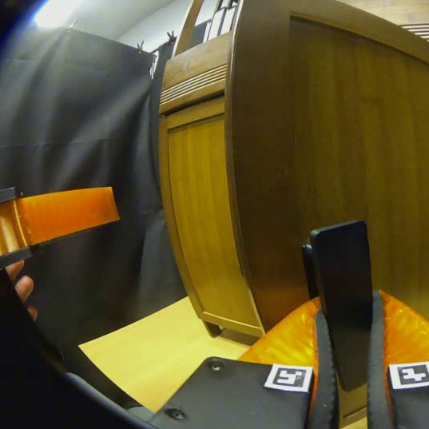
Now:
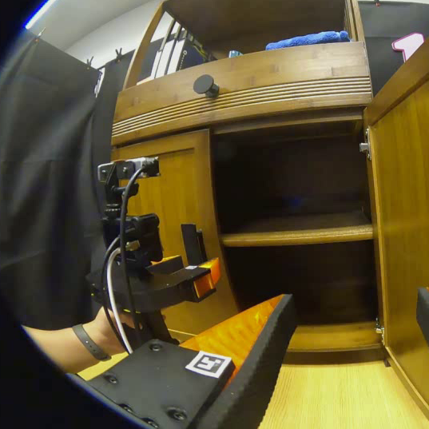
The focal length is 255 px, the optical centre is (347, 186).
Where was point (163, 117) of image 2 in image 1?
[213, 77]
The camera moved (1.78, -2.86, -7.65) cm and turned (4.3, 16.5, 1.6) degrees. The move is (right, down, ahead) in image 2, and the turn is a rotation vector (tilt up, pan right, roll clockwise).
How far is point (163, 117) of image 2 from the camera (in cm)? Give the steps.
In image 1: (213, 77)
Lens distortion: too large to triangulate
Depth by eye ≈ 35.1 cm
